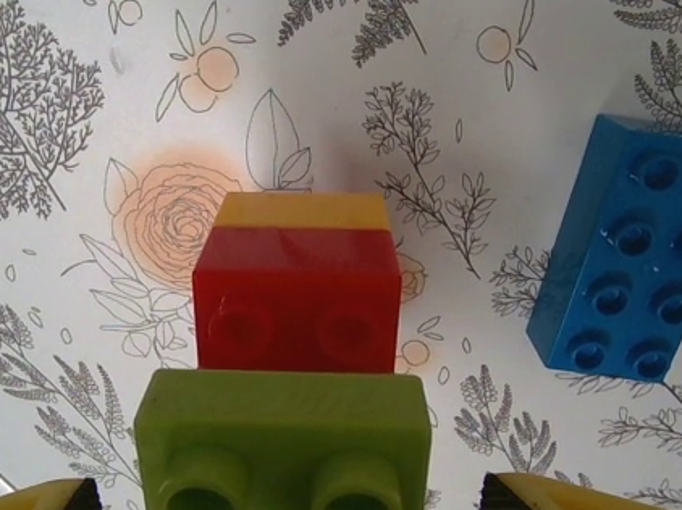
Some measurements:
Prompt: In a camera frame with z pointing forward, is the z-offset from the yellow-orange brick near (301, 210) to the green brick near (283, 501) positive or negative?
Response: negative

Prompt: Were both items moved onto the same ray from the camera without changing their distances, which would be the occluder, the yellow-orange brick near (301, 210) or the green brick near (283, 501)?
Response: the green brick

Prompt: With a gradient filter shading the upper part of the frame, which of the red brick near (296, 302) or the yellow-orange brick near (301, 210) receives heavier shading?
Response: the yellow-orange brick

